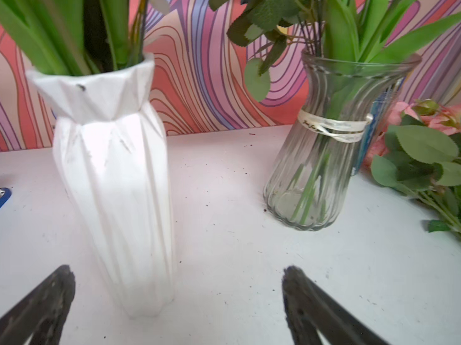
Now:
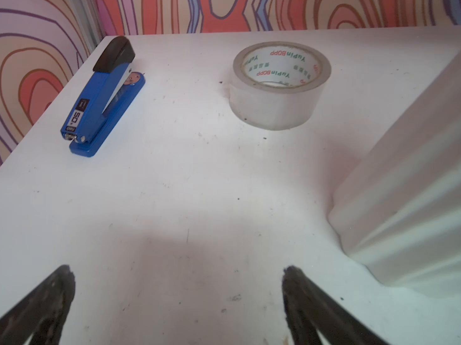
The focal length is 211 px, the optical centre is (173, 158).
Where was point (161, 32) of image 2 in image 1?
[42, 145]
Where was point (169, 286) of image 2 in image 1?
out of view
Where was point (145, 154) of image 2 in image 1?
out of view
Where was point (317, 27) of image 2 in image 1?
hidden
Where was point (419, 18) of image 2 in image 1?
[208, 126]
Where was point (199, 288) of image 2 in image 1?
out of view
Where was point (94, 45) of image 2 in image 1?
out of view
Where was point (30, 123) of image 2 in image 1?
out of view
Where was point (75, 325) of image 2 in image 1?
out of view
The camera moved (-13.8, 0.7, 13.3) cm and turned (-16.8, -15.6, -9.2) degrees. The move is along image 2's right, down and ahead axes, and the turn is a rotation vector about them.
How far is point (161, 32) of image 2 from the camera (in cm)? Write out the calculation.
Match in image 1: (42, 145)
Lens distortion: small, but non-square pixels can throw off triangulation
Depth ≈ 43.9 cm
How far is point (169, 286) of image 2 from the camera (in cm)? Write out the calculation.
Match in image 1: out of view, so can't triangulate
Depth ≈ 15.5 cm
